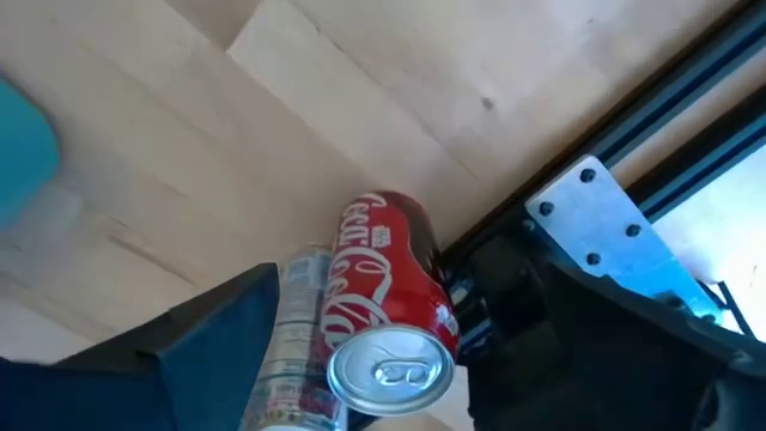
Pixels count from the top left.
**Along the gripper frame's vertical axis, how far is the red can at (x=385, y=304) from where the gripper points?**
Down 3.7 cm

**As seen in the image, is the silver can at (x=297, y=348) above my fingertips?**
No

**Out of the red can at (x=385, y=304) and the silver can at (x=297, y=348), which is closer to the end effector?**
The red can

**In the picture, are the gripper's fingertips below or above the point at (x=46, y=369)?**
Above

